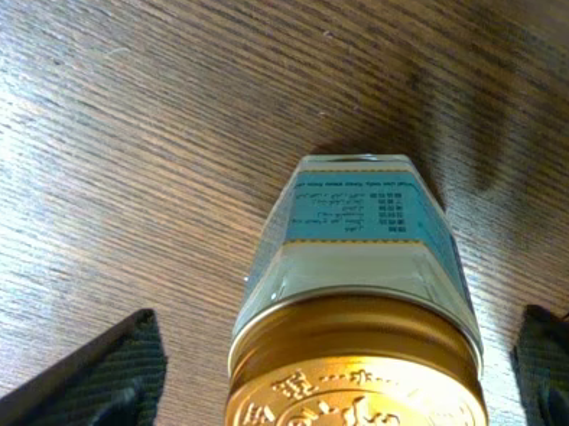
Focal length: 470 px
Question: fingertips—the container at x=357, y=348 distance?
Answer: It's 2.7 cm.

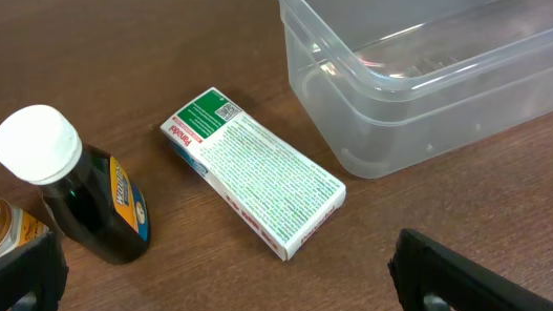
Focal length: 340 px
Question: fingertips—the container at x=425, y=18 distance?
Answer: It's 30.4 cm.

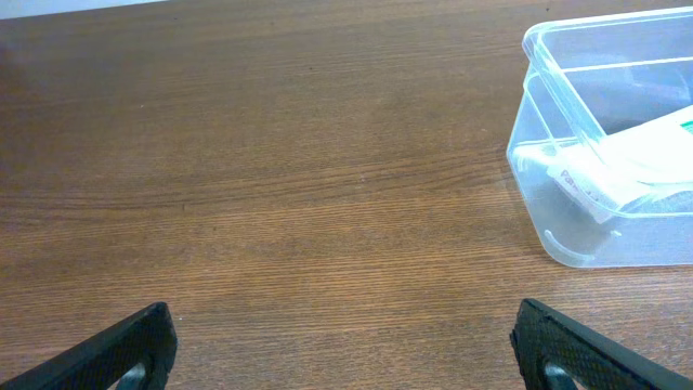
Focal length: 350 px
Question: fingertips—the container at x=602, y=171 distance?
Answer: It's 14.5 cm.

